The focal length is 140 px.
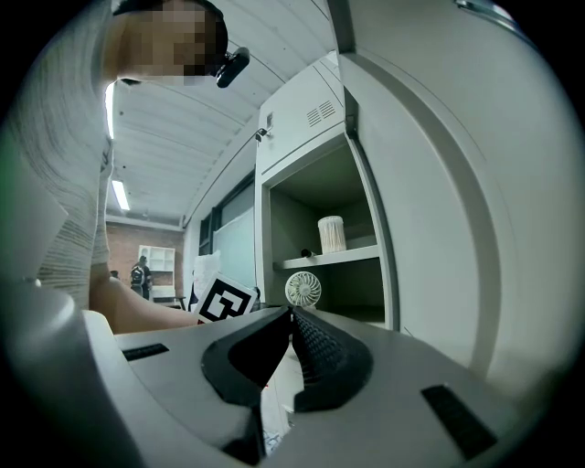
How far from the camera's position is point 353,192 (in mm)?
490

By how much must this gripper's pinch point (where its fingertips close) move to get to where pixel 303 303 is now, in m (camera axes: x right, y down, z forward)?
(0.025, 0.065, 0.119)

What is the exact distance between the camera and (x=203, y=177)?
2182 mm

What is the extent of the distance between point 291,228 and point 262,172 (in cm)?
20.0

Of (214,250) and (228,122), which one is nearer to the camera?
(228,122)

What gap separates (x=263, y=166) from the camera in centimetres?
36.5

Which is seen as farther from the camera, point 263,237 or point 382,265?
point 263,237

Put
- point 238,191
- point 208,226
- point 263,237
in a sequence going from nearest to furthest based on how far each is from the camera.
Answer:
point 263,237 → point 238,191 → point 208,226

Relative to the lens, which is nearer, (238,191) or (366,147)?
(366,147)

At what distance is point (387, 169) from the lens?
13.1cm

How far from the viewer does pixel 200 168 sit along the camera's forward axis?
1952 mm

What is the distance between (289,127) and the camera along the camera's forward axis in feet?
1.043

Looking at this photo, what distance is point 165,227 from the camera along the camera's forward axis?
3.014m

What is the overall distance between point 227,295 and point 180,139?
90.33 inches

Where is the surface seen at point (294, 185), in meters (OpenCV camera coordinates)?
(0.006, -0.159, 0.412)

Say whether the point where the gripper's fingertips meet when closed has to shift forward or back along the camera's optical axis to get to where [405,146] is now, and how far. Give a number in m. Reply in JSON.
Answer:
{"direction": "back", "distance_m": 0.029}

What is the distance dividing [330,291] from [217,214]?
2.903 metres

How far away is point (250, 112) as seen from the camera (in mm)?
1292

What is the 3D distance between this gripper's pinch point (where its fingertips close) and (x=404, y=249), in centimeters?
13.5

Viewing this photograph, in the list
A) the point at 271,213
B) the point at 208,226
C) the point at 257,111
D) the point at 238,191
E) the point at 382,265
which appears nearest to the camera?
the point at 382,265

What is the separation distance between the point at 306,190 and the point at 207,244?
2953mm

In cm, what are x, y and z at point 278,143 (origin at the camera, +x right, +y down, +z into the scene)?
(-4.0, -25.7, 33.8)

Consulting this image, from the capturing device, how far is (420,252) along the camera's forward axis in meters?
0.092

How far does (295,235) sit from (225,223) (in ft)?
7.929

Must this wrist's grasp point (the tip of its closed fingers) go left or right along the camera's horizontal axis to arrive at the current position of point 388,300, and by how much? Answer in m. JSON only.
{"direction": "right", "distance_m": 0.127}

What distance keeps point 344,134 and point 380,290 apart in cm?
54.5

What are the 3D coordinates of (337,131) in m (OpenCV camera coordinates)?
(0.088, -0.205, 0.224)
